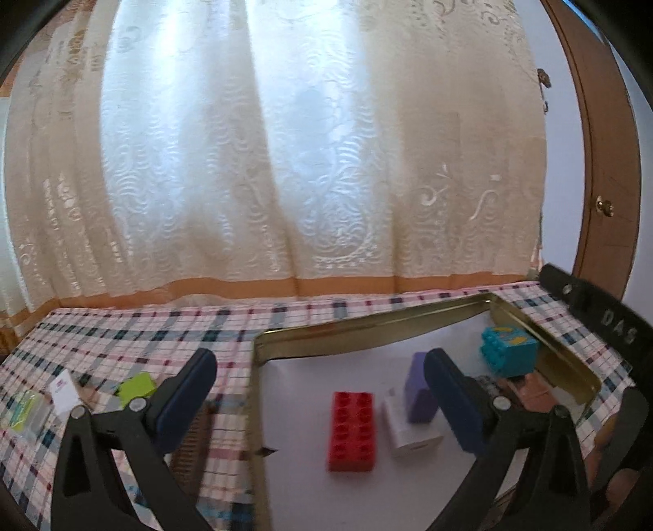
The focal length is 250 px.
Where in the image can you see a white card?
[63, 389]

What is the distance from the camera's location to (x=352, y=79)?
22.8 cm

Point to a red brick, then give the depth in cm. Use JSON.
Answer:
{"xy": [352, 430], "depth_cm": 15.1}

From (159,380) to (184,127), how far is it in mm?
336

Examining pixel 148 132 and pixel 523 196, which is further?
pixel 523 196

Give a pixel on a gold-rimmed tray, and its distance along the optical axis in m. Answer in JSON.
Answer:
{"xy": [367, 324], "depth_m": 0.245}

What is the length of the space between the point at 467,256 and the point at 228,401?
389 mm

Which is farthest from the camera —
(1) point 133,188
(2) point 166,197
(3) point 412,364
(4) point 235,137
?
(2) point 166,197

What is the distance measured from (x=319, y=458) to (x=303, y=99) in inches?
14.38

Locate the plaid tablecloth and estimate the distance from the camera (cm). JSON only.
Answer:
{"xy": [122, 339], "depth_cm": 28.2}

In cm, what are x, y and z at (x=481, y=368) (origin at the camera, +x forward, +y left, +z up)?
(20.9, -16.9, -9.2)

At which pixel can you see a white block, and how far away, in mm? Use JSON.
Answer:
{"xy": [410, 435], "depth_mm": 140}

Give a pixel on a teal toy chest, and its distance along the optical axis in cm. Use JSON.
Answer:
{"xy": [508, 351], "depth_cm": 16.7}

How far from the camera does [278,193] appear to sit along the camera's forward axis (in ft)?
1.013

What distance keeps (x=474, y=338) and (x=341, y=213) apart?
229mm

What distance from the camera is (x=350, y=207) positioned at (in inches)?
12.28

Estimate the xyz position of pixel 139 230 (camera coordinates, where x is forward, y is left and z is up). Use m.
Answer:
(0.310, 0.279, 0.076)

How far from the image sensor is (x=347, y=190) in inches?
11.82

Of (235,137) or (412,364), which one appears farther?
(235,137)

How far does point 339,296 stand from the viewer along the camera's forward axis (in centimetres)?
37.1

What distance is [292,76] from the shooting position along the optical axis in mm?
233

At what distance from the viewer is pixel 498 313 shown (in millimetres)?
252

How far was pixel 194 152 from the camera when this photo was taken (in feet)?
0.931
